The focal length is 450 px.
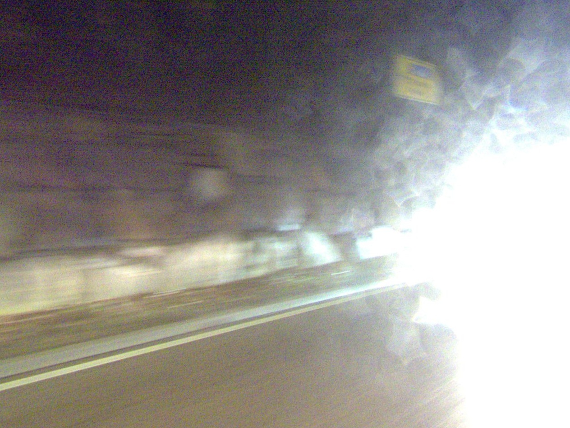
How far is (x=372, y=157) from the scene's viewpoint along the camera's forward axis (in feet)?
33.0

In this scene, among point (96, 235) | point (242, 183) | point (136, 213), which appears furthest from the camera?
point (242, 183)

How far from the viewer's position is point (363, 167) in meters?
9.53

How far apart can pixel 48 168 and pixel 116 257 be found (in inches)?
53.2

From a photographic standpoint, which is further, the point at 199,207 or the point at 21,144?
the point at 199,207

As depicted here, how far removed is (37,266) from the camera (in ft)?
15.6

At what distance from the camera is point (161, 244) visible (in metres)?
6.04

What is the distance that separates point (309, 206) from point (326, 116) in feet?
24.1

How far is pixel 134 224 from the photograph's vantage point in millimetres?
5723

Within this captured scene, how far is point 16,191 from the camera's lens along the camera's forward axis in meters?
4.70

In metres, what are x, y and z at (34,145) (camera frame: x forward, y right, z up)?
(4.85, -2.87, 0.76)

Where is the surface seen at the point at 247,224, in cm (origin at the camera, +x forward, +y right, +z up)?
(710, -60, -16)

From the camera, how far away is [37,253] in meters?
4.90

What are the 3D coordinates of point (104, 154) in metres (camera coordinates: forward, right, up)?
(5.52, -2.31, 0.73)

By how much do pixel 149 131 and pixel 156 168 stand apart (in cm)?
54

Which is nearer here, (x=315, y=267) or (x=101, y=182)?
(x=101, y=182)

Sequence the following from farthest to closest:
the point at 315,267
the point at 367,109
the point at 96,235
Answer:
the point at 367,109 → the point at 315,267 → the point at 96,235

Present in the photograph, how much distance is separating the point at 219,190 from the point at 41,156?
8.69 feet

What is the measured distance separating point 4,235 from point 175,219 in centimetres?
223

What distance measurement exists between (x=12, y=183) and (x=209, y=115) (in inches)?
259

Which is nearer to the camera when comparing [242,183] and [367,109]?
[242,183]

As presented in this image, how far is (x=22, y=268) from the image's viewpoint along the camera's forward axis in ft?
15.2

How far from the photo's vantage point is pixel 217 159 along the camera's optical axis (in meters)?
6.76
